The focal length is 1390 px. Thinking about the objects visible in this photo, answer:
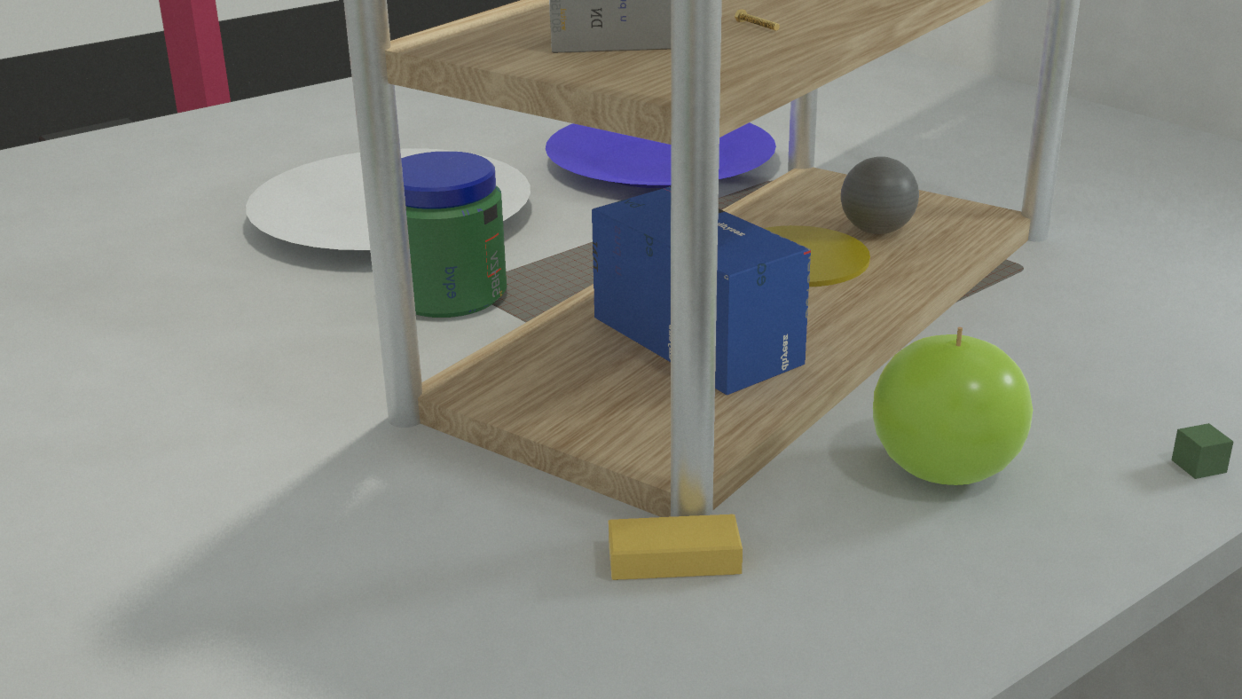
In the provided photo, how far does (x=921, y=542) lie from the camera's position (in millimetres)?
711

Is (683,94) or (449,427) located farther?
(449,427)

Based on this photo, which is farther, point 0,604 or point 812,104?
point 812,104

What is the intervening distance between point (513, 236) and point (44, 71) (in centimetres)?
417.4

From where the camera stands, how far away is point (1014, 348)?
2.957ft

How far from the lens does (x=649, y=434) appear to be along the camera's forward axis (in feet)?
2.55

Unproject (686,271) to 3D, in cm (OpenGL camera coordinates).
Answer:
(3.0, 3.6, -64.7)

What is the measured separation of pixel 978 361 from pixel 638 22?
0.25 metres

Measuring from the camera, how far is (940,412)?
71.5 centimetres

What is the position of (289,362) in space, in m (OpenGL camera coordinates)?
(-0.215, -0.008, -0.899)

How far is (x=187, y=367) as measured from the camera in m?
0.90

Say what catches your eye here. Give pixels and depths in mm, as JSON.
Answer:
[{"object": "bolt", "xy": [754, 19], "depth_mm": 753}, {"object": "jar", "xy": [454, 232], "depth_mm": 921}]

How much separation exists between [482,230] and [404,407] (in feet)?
0.55

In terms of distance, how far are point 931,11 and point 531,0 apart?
23.2 cm

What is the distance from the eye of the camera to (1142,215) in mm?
1100

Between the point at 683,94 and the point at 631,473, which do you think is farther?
the point at 631,473

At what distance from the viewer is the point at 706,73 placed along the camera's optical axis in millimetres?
604

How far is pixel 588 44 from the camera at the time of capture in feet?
2.34
